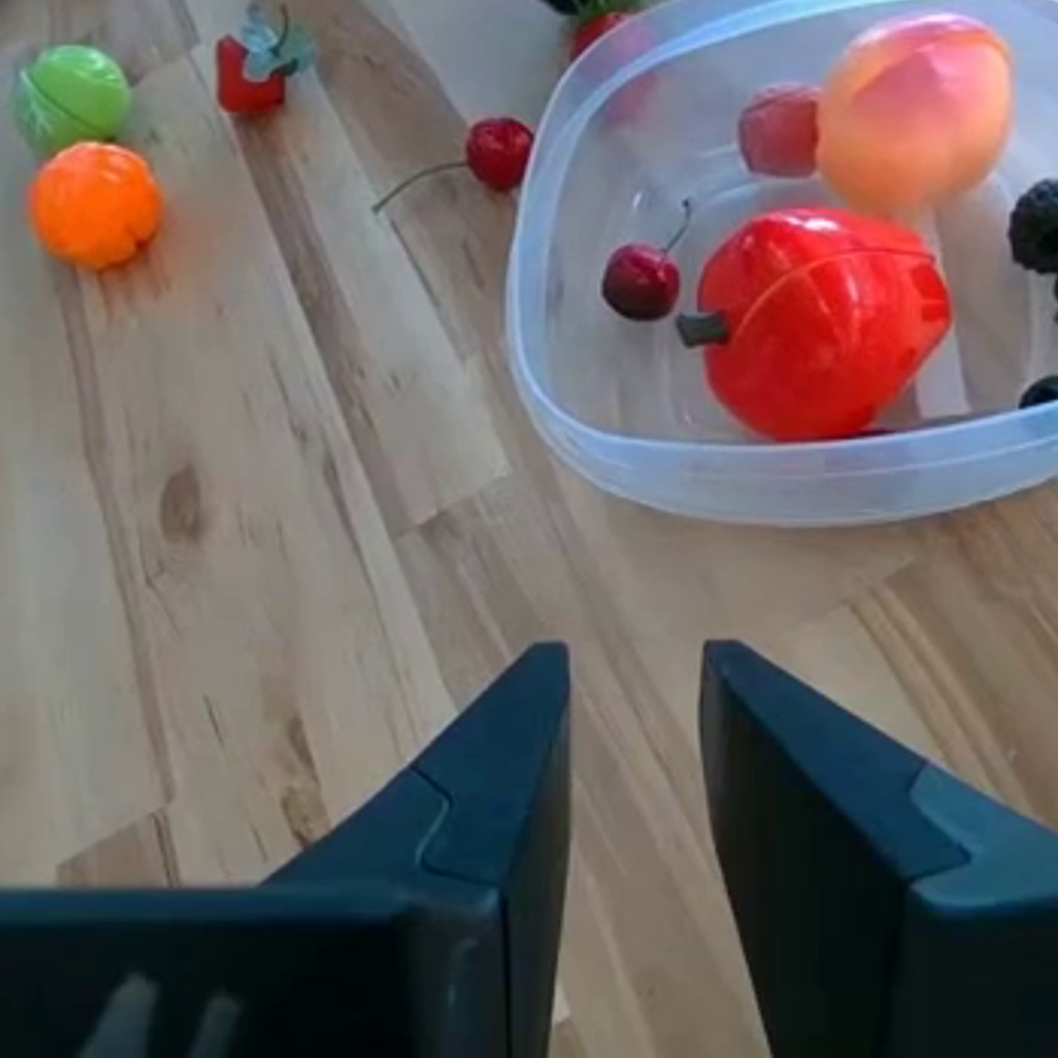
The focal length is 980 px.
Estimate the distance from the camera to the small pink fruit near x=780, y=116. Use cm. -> 31.4
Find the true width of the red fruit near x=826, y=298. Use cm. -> 6.3
